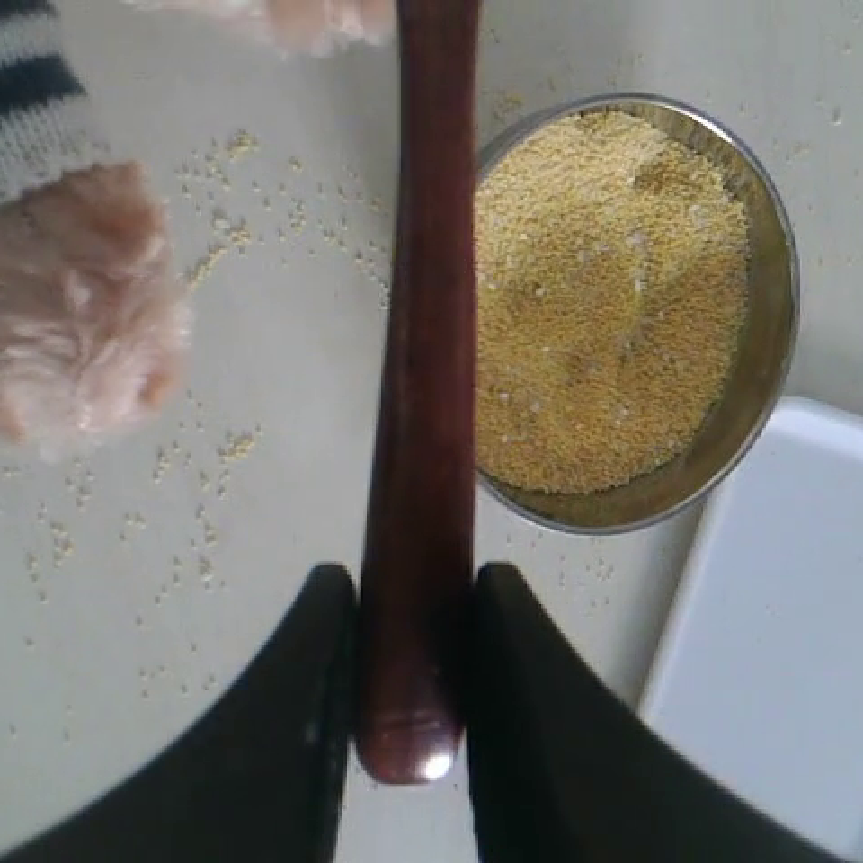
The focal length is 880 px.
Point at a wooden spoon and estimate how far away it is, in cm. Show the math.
Pixel: (418, 531)
Edges: (381, 389), (472, 394)
Span in the image = √((472 − 381)² + (394 − 389)²) = 91 px
True span ≈ 1.2 cm
Depth = focal length × true span / span in the image = 880 × 1.2 / 91 = 11.6 cm
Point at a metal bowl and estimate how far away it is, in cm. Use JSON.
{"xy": [675, 486], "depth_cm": 30.5}
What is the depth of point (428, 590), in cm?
10.6
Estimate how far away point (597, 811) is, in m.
0.07
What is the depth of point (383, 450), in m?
0.11
